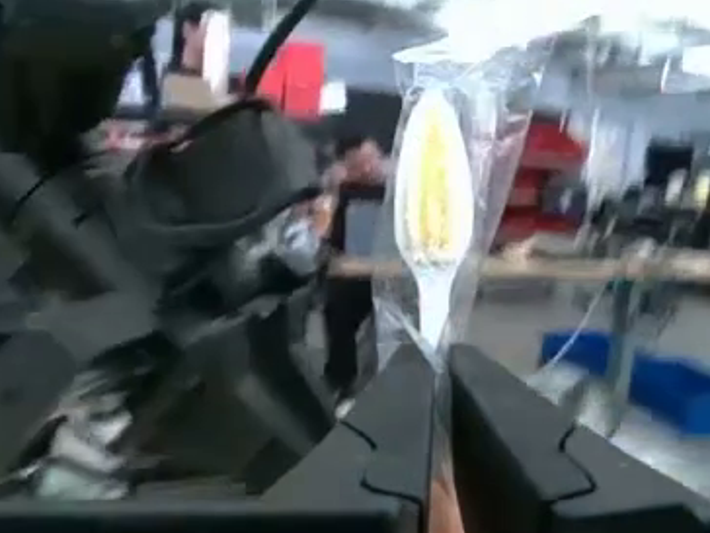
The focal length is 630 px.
Query: Ranking point (248, 459) and point (57, 405) by distance from the camera, which comes out farther?
Result: It's point (248, 459).
Query: What's the camera's distance to point (6, 446) in centimetres? Round it.
Result: Point (6, 446) sits about 17 cm away.
Query: How far is point (6, 446) located from point (96, 286) in centimetres? Round it.
Result: approx 7 cm
Query: I want to know how far point (591, 65) is from point (248, 459). Measure in centimetres. Round it.
Result: Roughly 535 cm.
Query: Is it point (47, 241) or point (591, 65) that's closer to the camera?
Result: Point (47, 241) is nearer.
Query: What's the depth of point (96, 286) in this frame in centimetres? Round it.
Result: 22 cm from the camera.
Query: What's the distance to point (578, 246) from the camera position in centimetres? Round it.
Result: I'd estimate 271 cm.
